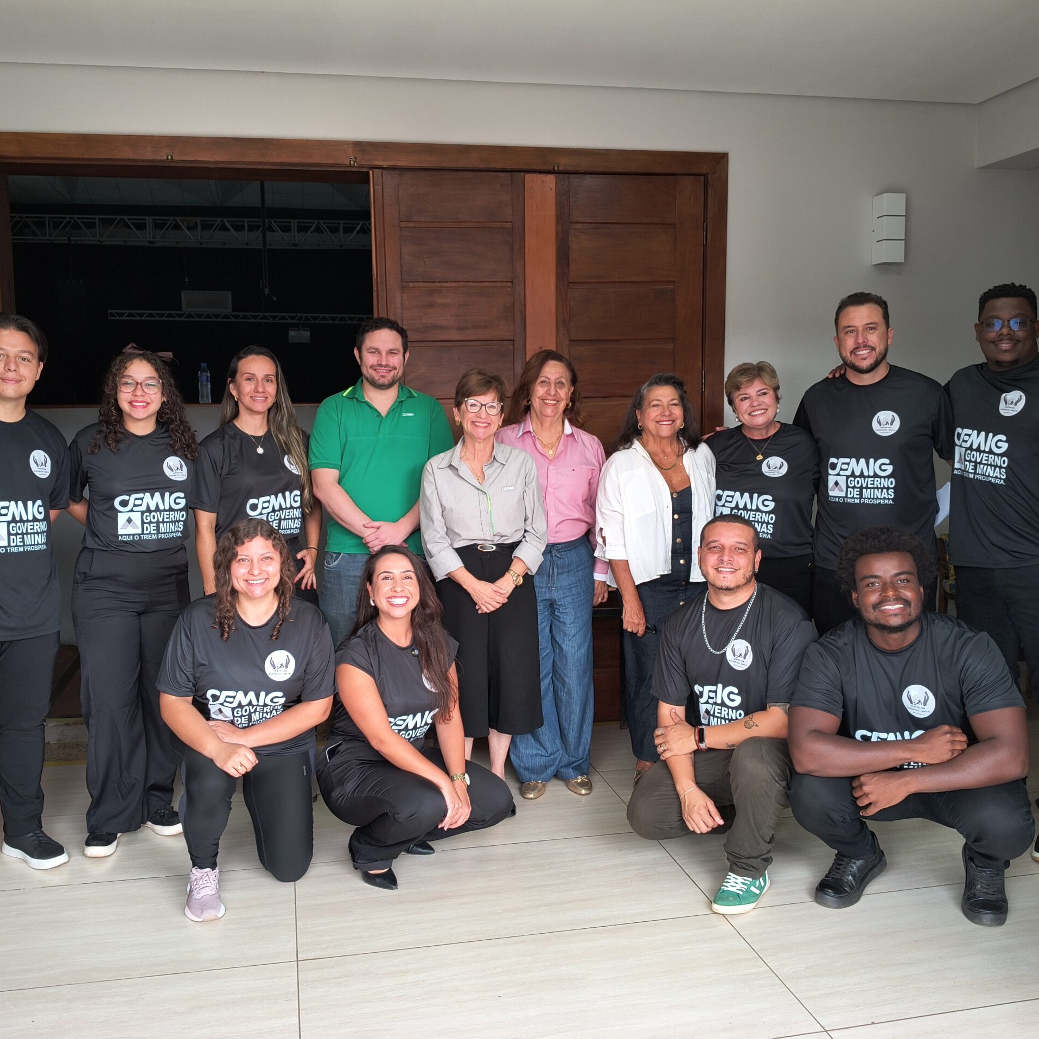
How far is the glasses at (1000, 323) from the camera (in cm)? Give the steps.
Edges: (978, 323), (1031, 322)
True size ≈ 17.2 cm
Size in the image = √((1031 - 978)² + (323 - 322)²) = 53 px
Focal length ≈ 1040 px
Distance from the camera = focal length · true size / size in the image = 1040 · 17.2 / 53 = 337.5 cm
